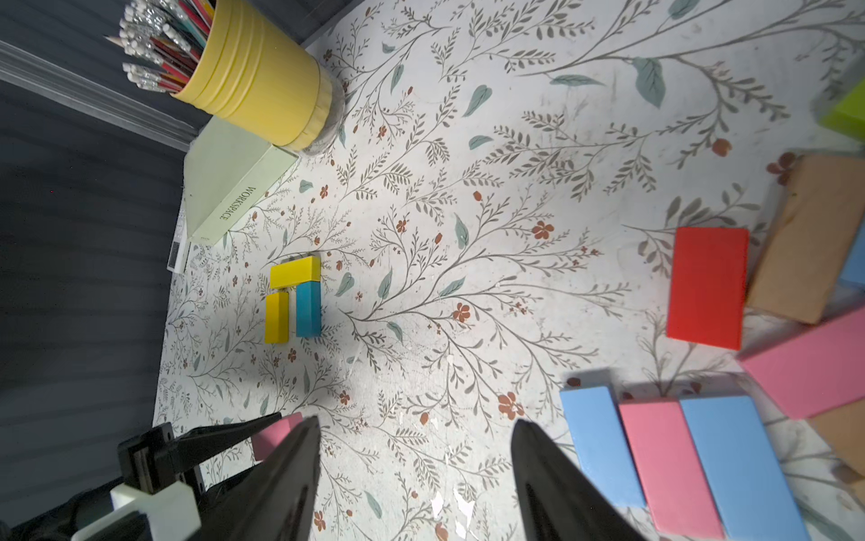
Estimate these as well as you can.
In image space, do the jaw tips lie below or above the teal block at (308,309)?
below
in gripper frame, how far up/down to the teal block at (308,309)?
down 11.6 cm
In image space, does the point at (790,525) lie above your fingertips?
nope
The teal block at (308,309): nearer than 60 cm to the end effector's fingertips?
yep
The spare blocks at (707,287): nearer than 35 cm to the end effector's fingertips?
yep
